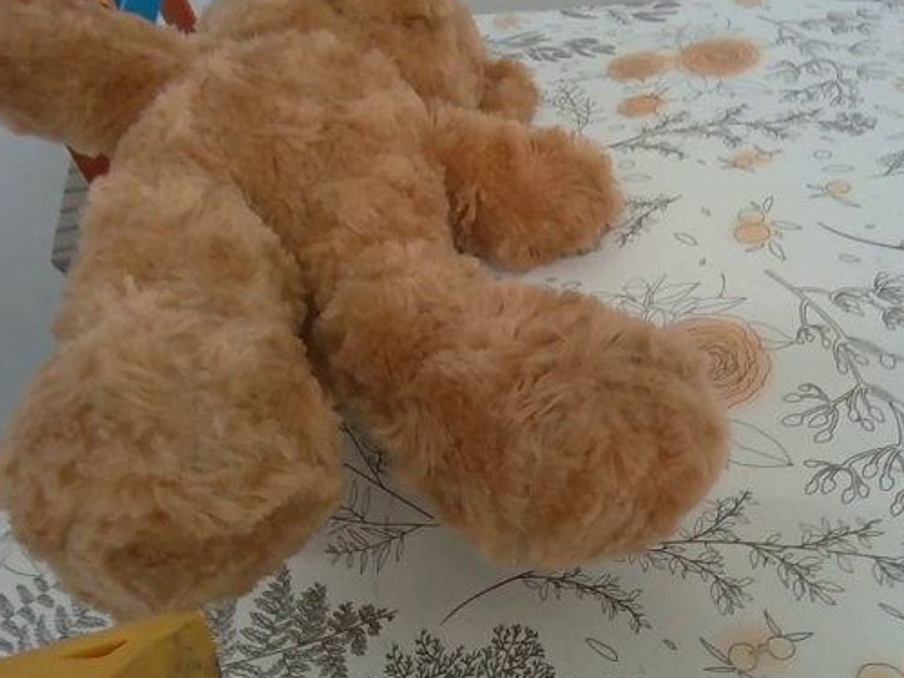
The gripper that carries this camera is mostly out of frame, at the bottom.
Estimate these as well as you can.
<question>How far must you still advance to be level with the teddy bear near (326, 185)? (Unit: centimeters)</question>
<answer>Estimated 13.8 cm.</answer>
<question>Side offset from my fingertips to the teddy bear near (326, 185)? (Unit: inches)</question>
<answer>2.6 in to the left to line up with the teddy bear near (326, 185).</answer>
